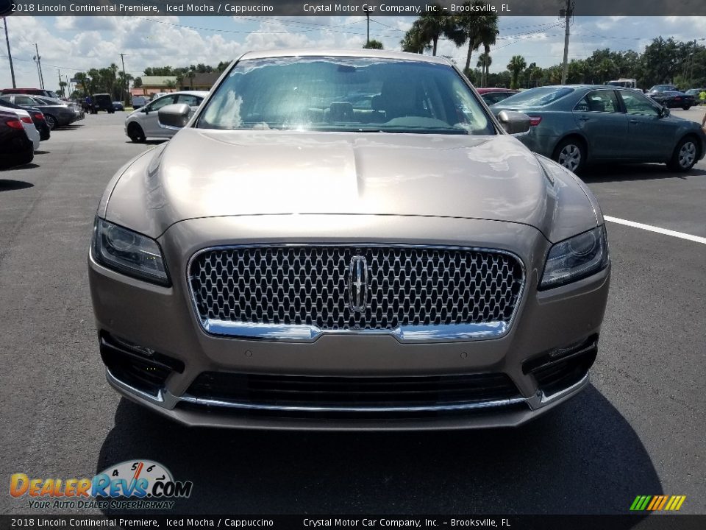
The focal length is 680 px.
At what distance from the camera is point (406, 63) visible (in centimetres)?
432

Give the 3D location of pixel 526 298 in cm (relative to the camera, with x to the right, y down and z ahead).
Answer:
(60, 12, 234)

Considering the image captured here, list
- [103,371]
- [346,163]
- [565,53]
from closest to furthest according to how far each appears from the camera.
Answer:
[346,163] < [103,371] < [565,53]

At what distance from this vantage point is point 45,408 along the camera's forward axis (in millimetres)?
3098

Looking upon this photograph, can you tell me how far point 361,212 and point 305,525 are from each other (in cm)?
108

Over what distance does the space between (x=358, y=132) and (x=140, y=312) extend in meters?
1.63

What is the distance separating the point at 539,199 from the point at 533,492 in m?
1.10

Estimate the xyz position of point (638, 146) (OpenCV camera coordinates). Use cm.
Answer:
(491, -204, 1166)

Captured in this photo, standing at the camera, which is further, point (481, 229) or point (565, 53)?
point (565, 53)

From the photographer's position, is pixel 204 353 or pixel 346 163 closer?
pixel 204 353

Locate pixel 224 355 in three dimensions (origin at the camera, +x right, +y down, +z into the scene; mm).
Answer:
(-424, 300, 2242)

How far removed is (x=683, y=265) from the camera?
19.1ft

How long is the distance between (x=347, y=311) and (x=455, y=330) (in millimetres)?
370

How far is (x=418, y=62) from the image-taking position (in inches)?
174

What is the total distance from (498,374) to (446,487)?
20.2 inches

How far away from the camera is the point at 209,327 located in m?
2.26

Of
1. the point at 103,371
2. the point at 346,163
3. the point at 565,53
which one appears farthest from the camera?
the point at 565,53

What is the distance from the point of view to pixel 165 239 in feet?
7.72

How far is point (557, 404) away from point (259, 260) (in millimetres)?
1219

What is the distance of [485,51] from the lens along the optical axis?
177ft

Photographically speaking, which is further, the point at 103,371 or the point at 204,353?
the point at 103,371

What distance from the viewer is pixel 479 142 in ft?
11.1

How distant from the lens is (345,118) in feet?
12.1
